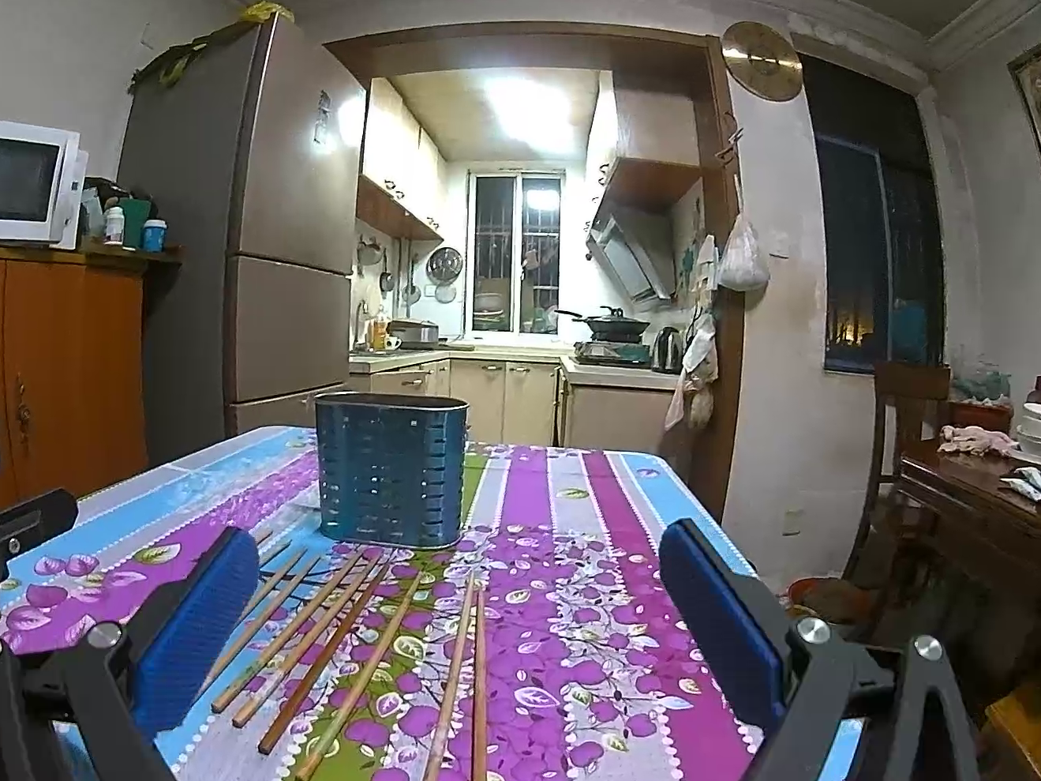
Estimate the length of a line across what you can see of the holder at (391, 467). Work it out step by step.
Physical size ≈ 14.4 cm
Opposite edges: (317, 466), (463, 476)
Size in pixels = √((463 - 317)² + (476 - 466)²) = 146 px
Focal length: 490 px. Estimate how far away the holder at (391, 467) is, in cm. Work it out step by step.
Depth = focal length · physical size / size in pixels = 490 · 14.4 / 146 = 48.3 cm
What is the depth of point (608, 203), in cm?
229.0
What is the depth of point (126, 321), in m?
0.95
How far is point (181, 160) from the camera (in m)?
1.05
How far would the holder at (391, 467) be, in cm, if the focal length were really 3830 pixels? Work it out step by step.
Depth = focal length · physical size / size in pixels = 3830 · 14.4 / 146 = 377.8 cm
